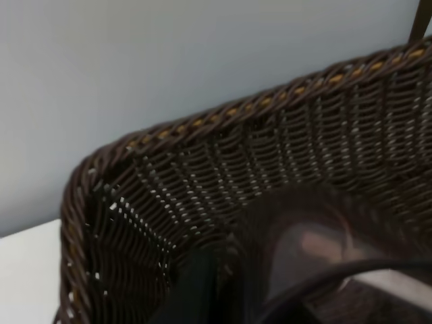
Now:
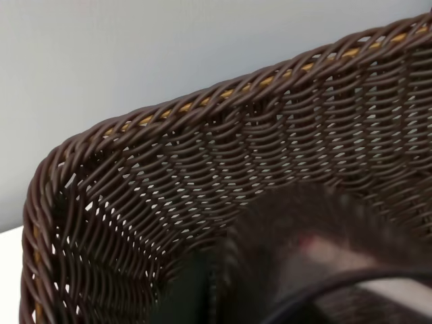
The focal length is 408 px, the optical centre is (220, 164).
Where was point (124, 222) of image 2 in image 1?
[141, 220]
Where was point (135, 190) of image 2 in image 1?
[151, 192]
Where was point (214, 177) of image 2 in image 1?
[219, 181]
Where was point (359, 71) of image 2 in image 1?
[343, 93]
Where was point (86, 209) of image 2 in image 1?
[111, 209]
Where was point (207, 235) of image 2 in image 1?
[213, 232]
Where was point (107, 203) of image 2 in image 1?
[127, 204]
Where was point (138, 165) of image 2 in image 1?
[154, 171]
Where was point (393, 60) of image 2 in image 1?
[372, 84]
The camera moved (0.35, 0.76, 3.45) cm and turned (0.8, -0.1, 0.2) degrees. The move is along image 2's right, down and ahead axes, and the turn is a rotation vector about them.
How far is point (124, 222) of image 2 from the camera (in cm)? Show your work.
Match in image 1: (141, 220)
Lens distortion: small
With the camera's turn undone = (141, 220) rotated by (-0.8, 0.1, -0.2) degrees = (142, 226)
Disparity in x = 142 - 124 = 18 px
Pixels from centre = 142 - 220 = -78 px
Depth = (focal length * move right - pixels from centre * move ahead) / disparity = (408 * 0.35 - (-78) * 3.45) / 18 = (142.8 - (-269.1)) / 18 = 411.9 / 18 = 22.9 cm
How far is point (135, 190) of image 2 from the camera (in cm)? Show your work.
Match in image 1: (151, 192)
Lens distortion: small
With the camera's turn undone = (151, 192) rotated by (-0.8, 0.1, -0.2) degrees = (152, 198)
Disparity in x = 152 - 135 = 17 px
Pixels from centre = 152 - 220 = -68 px
Depth = (focal length * move right - pixels from centre * move ahead) / disparity = (408 * 0.35 - (-68) * 3.45) / 17 = (142.8 - (-234.6)) / 17 = 377.4 / 17 = 22.2 cm
